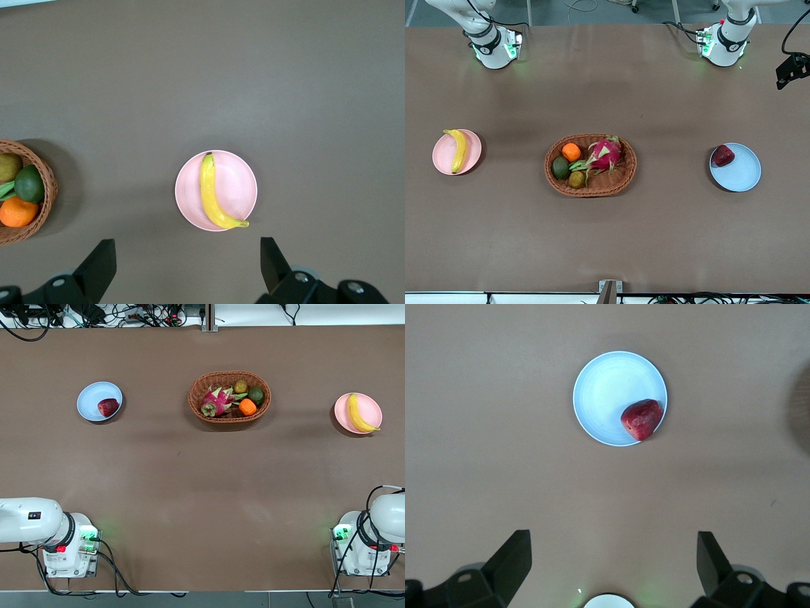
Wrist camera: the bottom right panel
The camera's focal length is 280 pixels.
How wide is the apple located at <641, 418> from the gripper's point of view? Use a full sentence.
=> The real-world width of the apple located at <641, 418> is close to 3.4 in.
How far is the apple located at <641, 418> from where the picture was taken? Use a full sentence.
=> The estimated depth of the apple located at <641, 418> from the camera is 22.0 in.
